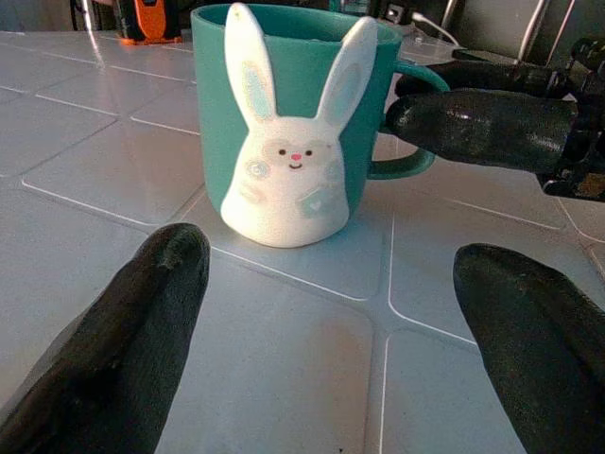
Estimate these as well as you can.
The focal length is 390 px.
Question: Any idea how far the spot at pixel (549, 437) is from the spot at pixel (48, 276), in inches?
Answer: It comes to 6.9 in.

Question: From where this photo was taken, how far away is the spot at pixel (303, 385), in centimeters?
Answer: The depth is 12.7 cm.

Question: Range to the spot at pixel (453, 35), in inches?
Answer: The spot at pixel (453, 35) sits about 33.8 in away.

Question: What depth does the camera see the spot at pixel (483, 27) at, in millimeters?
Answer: The spot at pixel (483, 27) sits about 821 mm away.

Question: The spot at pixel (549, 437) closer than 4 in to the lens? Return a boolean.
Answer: true

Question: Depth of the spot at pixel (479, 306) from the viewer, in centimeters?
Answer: About 8.9 cm.

